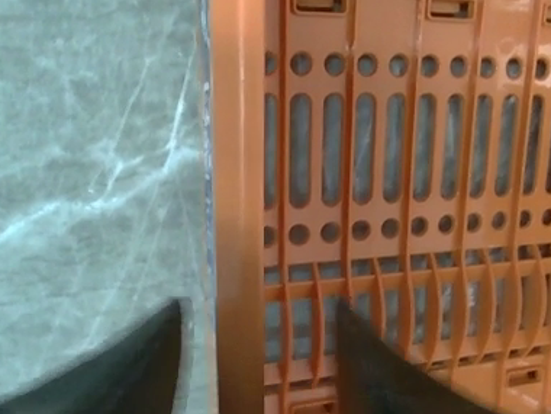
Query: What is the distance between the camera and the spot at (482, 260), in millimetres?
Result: 298 mm
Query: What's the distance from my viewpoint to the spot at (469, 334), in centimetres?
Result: 30.0 cm
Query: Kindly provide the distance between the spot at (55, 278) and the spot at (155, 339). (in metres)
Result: 0.165 m
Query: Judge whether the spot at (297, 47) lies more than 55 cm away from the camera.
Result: no
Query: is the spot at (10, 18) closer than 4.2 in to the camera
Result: no
